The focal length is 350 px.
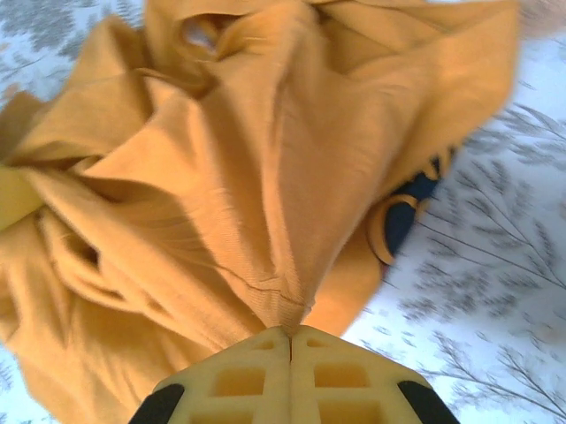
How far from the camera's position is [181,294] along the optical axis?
5.16 inches

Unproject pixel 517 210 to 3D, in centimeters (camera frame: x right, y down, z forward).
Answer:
(12.9, -0.1, 18.9)

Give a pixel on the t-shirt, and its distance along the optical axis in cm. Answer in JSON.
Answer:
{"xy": [222, 177], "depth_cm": 15.1}

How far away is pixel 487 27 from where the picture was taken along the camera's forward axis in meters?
0.199

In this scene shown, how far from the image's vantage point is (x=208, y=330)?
0.419ft

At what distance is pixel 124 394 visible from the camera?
0.176 m

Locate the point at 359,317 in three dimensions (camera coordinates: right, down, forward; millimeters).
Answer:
(43, 62, 200)

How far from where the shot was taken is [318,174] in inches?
5.83

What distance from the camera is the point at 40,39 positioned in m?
0.358

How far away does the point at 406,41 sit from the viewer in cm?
21.2

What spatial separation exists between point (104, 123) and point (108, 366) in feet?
0.421

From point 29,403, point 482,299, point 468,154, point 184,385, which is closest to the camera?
point 184,385

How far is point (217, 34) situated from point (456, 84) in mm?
161

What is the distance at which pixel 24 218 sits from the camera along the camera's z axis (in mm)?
172

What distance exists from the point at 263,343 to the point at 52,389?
7.46 inches

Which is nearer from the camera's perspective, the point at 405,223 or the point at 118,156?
the point at 118,156

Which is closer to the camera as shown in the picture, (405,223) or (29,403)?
(405,223)

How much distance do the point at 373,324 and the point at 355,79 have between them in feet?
0.458
